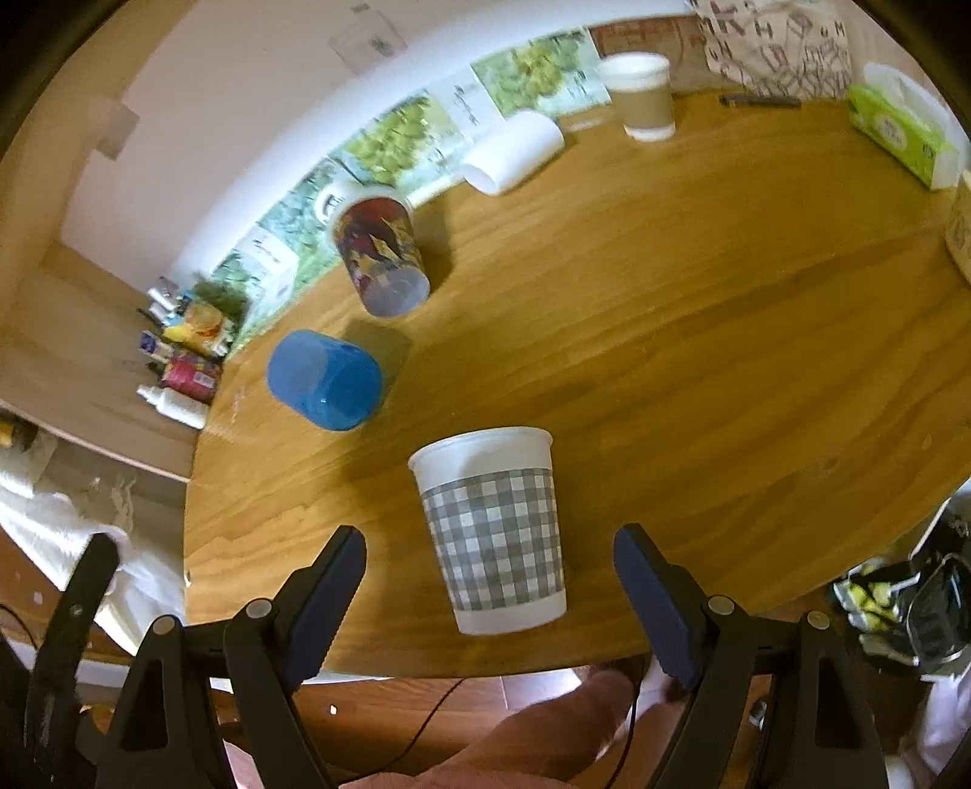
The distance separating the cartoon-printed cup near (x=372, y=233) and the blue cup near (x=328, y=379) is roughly 13 centimeters.
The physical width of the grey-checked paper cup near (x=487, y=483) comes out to 6 centimeters.
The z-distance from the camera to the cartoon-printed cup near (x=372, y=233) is 27 centimeters.
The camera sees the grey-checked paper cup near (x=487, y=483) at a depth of 15 centimeters.
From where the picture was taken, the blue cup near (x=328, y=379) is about 25 centimeters away.
